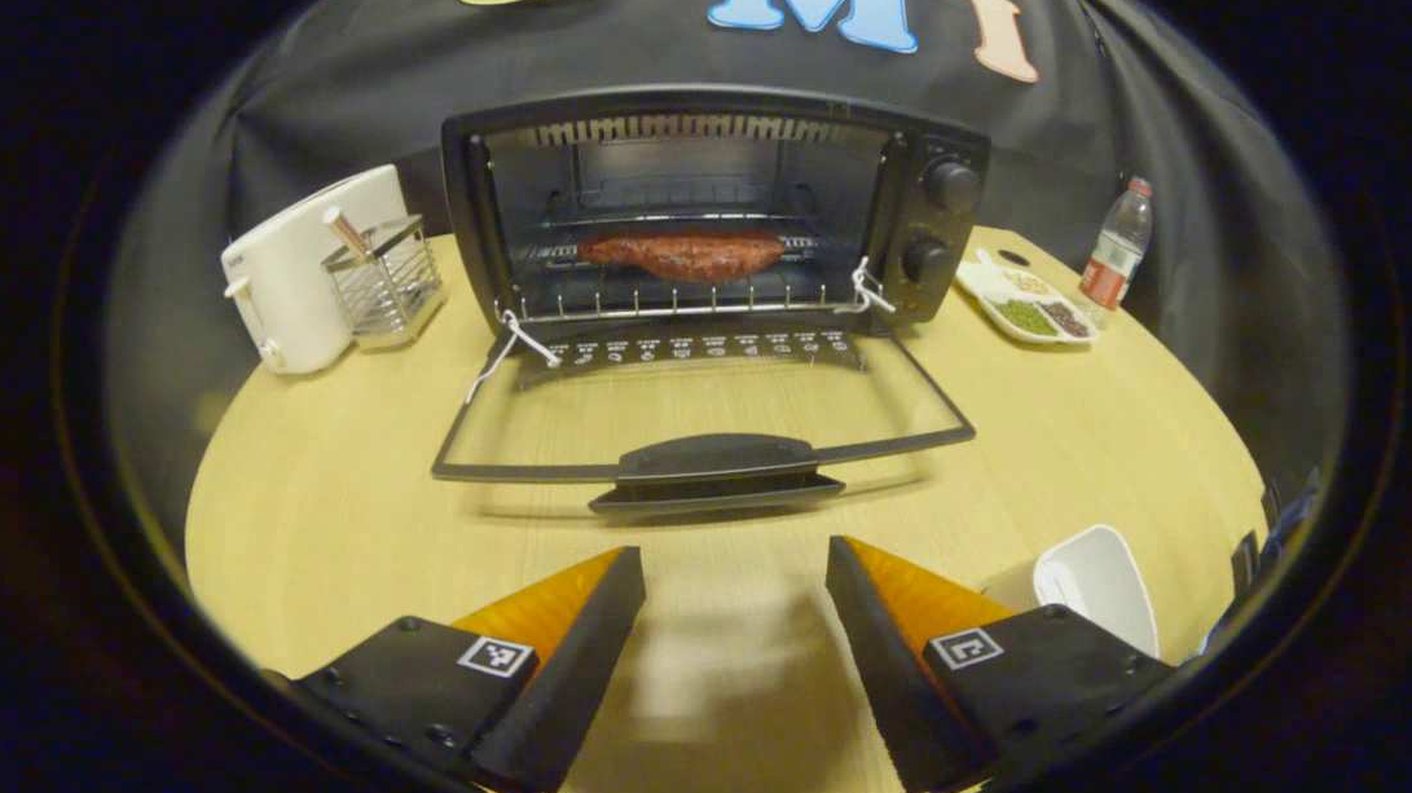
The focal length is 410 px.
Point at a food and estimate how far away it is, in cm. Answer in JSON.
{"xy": [683, 254], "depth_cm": 23.6}
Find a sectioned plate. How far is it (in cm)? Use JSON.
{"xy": [1030, 313], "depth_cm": 34.4}
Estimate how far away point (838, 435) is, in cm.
23.4
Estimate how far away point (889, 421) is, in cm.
24.0
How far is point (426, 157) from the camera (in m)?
0.41
